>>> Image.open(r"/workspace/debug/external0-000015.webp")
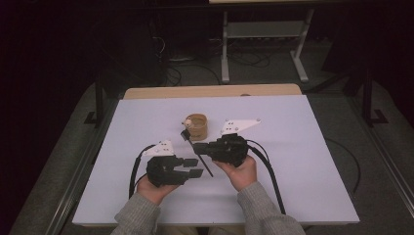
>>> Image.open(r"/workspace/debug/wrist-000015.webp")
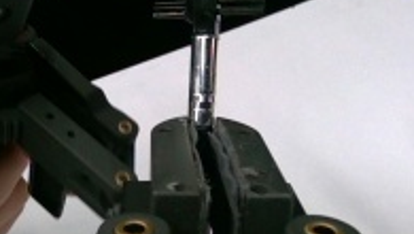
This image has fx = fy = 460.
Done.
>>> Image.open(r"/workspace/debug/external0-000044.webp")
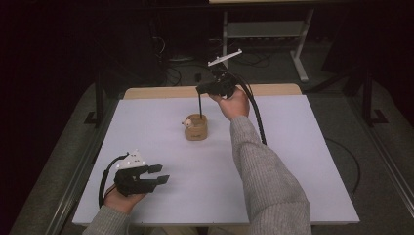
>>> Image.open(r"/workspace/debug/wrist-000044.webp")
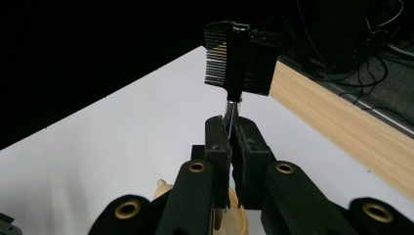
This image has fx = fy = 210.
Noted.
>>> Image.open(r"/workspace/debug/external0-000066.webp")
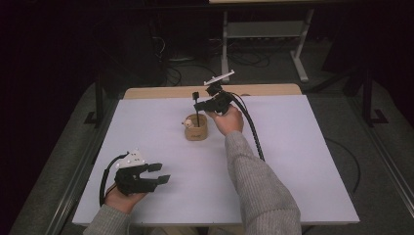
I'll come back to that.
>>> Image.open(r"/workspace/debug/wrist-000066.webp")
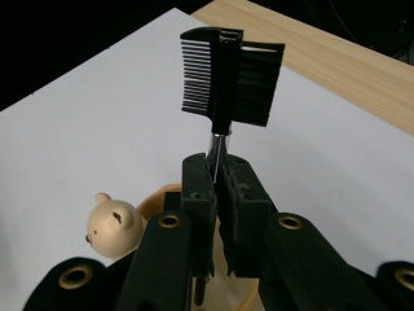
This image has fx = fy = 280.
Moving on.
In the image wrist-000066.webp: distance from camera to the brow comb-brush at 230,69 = 3.4 in
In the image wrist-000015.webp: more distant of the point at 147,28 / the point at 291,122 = The point at 147,28
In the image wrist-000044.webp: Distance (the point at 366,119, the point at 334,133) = 2.3 in
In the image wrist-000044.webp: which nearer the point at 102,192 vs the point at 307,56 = The point at 102,192
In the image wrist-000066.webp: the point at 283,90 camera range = 11.4 in
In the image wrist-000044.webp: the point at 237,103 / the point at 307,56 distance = 55.6 in
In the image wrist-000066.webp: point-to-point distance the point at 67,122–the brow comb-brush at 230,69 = 11.5 in
